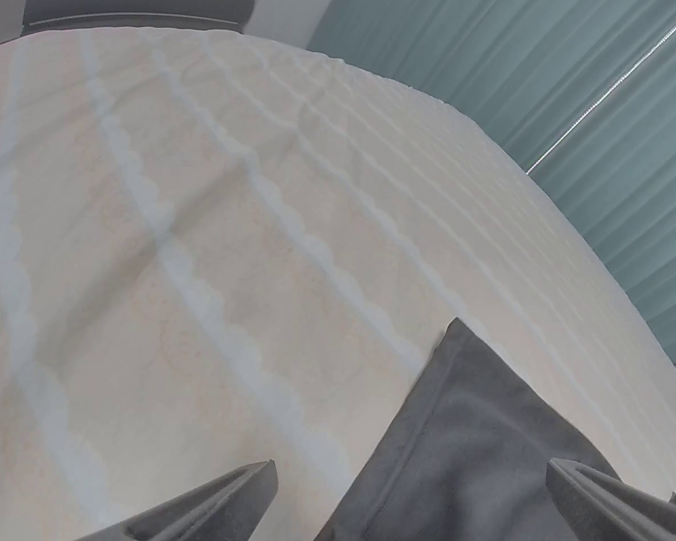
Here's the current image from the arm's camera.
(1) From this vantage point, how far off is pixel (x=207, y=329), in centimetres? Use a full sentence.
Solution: Along the camera's viewing axis, pixel (x=207, y=329) is 12.9 centimetres out.
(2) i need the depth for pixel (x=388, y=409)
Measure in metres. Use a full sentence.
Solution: Pixel (x=388, y=409) appears at a camera distance of 0.136 metres.
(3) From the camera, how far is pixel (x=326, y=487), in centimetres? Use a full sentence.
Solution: In this image, the depth of pixel (x=326, y=487) is roughly 10.2 centimetres.
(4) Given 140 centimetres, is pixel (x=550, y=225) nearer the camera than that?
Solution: yep
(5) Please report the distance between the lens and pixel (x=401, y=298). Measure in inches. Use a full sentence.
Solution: Pixel (x=401, y=298) has a depth from the camera of 7.6 inches.
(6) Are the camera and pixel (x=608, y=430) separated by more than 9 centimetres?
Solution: yep
